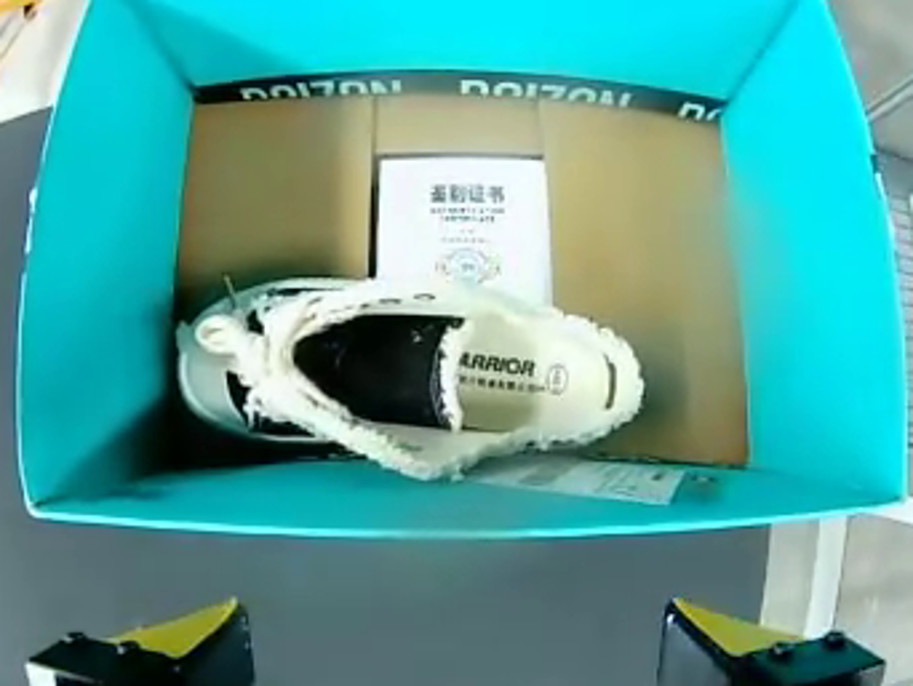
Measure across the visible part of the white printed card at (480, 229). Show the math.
True size ≈ 11.0 cm
Endpoints: (377, 229), (548, 229)
Size in the image = 548 - 377 = 171 px
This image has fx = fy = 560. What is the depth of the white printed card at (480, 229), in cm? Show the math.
Depth = focal length * true size / size in the image = 560 * 11.0 / 171 = 36.0 cm
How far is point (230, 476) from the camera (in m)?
0.280
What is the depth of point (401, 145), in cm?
34.4
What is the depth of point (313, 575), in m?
0.350
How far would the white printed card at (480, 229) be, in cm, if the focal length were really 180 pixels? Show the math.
Depth = focal length * true size / size in the image = 180 * 11.0 / 171 = 11.6 cm
